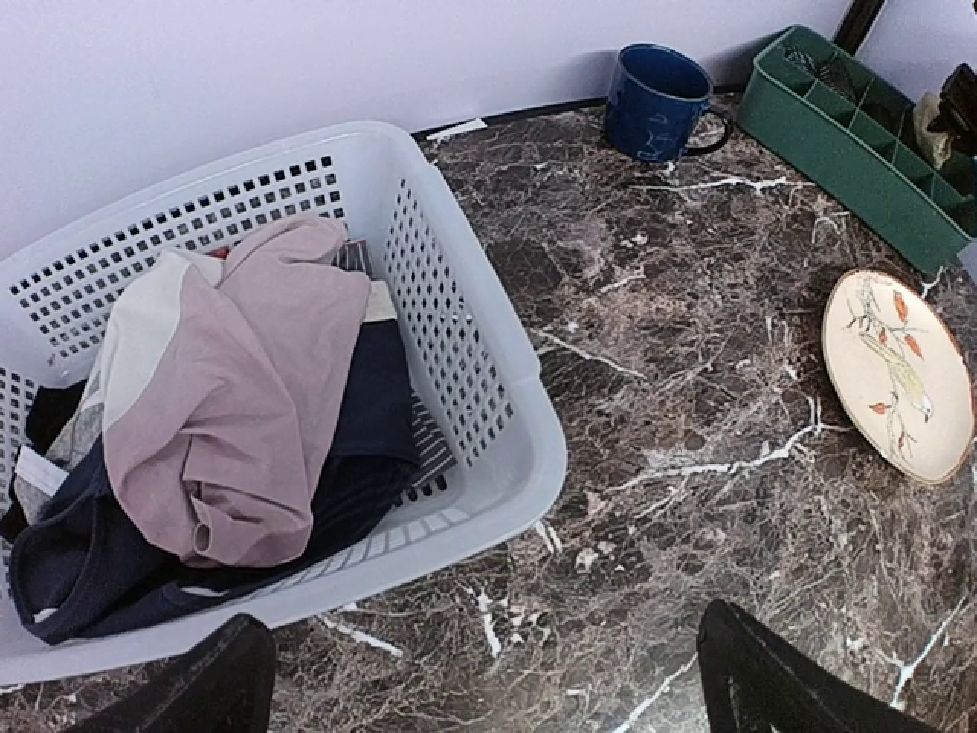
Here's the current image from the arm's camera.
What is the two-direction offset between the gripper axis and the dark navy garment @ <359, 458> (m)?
left 0.070 meters / down 0.080 meters
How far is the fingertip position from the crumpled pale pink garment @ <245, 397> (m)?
0.200 meters
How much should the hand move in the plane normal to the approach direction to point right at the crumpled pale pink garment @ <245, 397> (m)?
left 0.120 meters / down 0.027 meters
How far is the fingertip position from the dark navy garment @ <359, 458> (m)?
0.213 meters
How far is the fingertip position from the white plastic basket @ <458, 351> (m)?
0.199 meters
